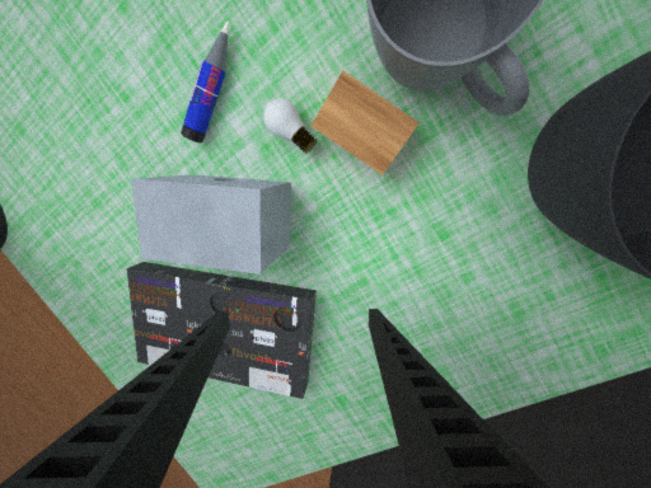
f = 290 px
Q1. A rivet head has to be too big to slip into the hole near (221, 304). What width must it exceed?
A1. 22 millimetres.

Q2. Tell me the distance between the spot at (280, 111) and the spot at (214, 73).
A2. 60 millimetres.

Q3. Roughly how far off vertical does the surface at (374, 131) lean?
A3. 90 degrees.

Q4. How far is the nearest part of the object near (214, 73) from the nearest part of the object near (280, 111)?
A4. 42 millimetres.

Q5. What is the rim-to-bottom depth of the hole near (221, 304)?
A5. 4 millimetres.

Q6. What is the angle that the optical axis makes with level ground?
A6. 71 degrees.

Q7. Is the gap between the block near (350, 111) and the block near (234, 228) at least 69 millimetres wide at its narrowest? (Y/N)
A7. N.

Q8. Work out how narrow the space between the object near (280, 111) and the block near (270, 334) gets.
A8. 115 millimetres.

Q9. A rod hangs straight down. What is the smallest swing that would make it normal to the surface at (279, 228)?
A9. 90 degrees.

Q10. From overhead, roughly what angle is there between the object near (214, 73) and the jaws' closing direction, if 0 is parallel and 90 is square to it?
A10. 63 degrees.

